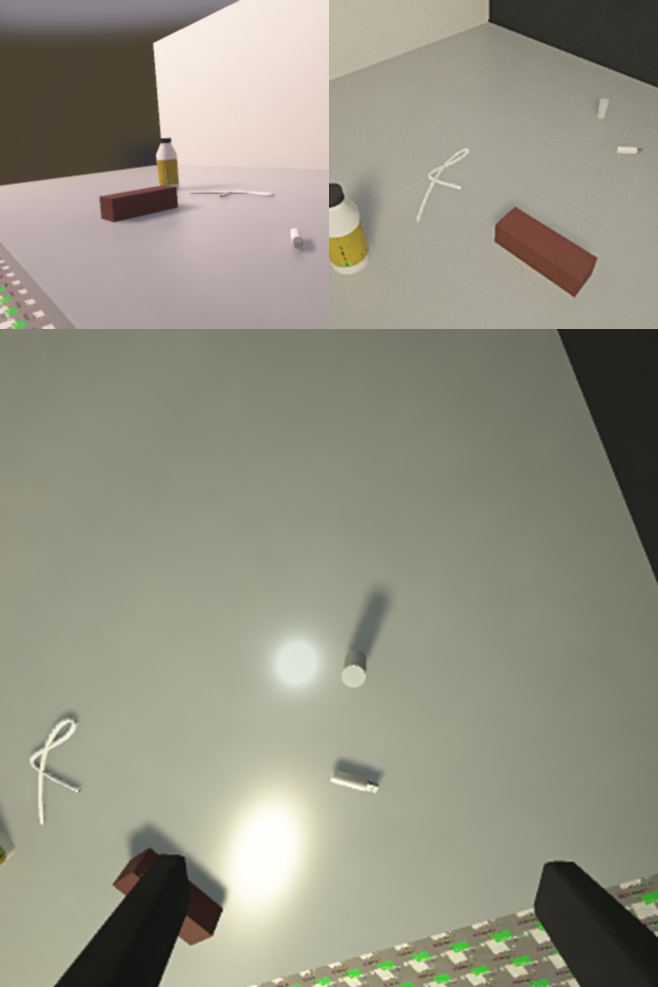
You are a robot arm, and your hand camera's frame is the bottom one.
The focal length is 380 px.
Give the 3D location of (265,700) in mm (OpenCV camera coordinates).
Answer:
(-62, 45, 362)

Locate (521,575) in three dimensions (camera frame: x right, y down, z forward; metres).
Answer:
(0.143, -0.057, 0.305)

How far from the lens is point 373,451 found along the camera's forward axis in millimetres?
291

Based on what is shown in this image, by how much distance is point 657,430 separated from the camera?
22.7 cm

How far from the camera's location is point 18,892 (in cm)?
51.7

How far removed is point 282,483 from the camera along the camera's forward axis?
0.303 meters

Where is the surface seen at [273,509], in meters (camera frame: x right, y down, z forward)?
(-0.043, -0.109, 0.309)

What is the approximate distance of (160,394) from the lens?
293 millimetres

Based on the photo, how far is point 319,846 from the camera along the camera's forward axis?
0.416m

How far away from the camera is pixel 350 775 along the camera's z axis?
0.373 metres

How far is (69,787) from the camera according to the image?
1.388 ft

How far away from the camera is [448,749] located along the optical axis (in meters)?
0.358
